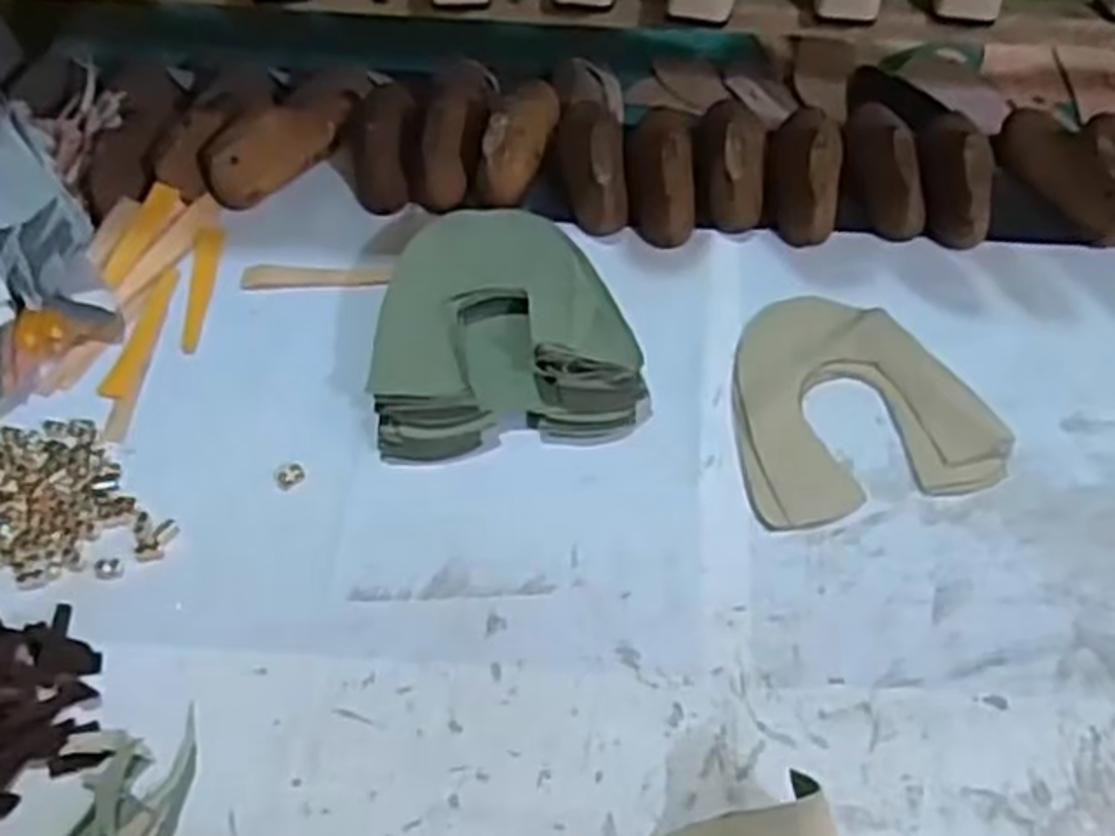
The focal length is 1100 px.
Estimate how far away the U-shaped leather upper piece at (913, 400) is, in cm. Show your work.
Edges: (734, 432), (1011, 432)
Physical span ≈ 18.0 cm
Span in pixels = 1011 - 734 = 277 px
Depth = focal length · physical span / span in pixels = 1100 · 18.0 / 277 = 71.5 cm
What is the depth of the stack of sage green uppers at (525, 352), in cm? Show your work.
Edges: (370, 357), (644, 357)
Physical span ≈ 18.4 cm
Span in pixels = 644 - 370 = 274 px
Depth = focal length · physical span / span in pixels = 1100 · 18.4 / 274 = 73.9 cm
